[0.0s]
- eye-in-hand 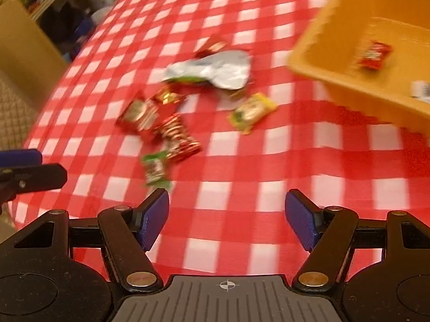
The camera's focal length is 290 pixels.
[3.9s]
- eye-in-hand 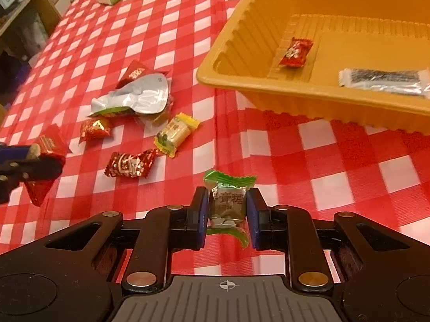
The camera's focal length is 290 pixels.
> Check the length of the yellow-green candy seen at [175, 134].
About 0.046 m.
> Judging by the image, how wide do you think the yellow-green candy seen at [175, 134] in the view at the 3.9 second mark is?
About 0.025 m.
